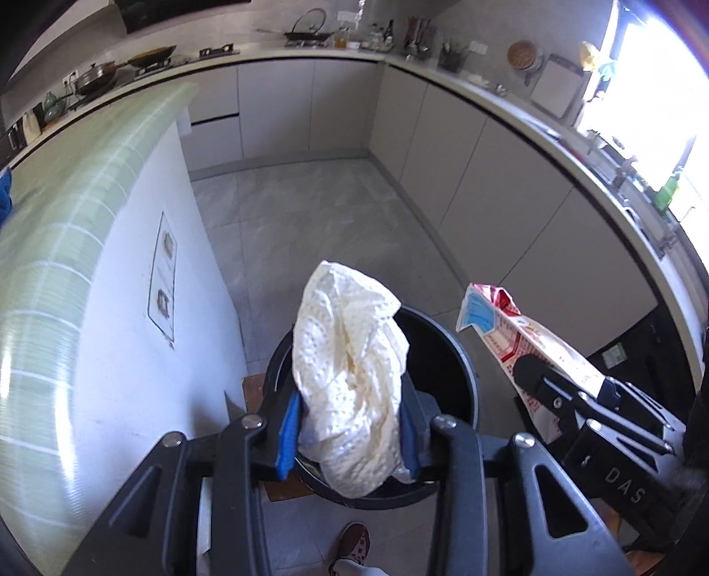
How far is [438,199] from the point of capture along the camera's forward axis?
46.59 inches

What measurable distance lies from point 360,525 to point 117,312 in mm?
874

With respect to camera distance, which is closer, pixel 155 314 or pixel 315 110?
pixel 155 314

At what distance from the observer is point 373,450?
0.079 meters

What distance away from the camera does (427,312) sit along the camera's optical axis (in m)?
1.112

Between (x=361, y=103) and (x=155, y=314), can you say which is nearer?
(x=155, y=314)

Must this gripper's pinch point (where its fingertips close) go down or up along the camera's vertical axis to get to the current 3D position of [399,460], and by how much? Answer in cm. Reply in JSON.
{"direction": "down", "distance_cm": 1.8}

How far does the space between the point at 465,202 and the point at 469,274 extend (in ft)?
1.056

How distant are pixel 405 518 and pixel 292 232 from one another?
1.294m

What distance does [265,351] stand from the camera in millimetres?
936

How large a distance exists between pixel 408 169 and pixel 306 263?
773mm

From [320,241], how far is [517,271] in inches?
34.36

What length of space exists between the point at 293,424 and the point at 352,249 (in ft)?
3.960

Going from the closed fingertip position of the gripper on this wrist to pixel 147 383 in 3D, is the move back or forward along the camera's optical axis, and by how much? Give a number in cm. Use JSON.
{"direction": "forward", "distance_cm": 6.4}

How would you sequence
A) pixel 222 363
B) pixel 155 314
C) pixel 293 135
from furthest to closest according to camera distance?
pixel 293 135 > pixel 222 363 > pixel 155 314

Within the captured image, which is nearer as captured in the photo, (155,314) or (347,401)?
(347,401)

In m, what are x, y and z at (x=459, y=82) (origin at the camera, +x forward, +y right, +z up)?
(0.825, 0.504, 0.979)

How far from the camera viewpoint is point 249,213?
131.0 cm

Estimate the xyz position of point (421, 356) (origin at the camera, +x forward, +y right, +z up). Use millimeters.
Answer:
(340, 98, -72)

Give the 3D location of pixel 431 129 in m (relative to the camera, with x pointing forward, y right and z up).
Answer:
(1.038, 0.401, 0.810)

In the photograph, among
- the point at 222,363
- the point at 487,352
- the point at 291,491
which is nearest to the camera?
the point at 291,491

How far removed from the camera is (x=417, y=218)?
1.408 metres

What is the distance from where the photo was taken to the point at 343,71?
3.676 ft

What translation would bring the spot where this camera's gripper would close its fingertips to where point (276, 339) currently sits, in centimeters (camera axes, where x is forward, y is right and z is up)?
(83.6, -25.7, -10.4)

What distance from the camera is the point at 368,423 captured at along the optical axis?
0.082 m

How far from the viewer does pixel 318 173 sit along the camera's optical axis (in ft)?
5.153

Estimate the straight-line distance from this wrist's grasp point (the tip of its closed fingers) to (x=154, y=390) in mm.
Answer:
209
